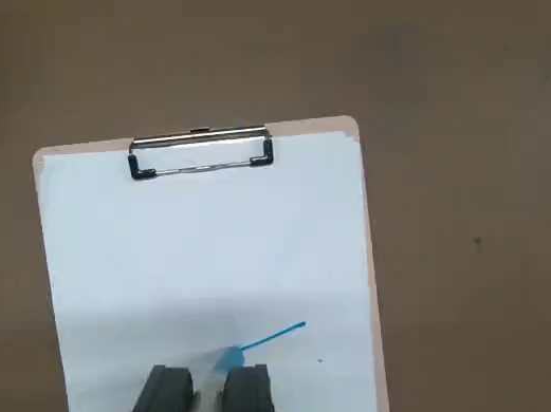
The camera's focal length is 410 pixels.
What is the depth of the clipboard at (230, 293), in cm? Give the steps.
Real span ≈ 22.1 cm
Edges: (53, 312), (374, 279)
Span in the image = √((374 - 53)² + (312 - 279)²) = 323 px
Depth = focal length × real span / span in the image = 410 × 22.1 / 323 = 28.1 cm
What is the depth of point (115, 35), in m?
0.271
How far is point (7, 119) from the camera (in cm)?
26.5
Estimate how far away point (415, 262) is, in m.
0.296
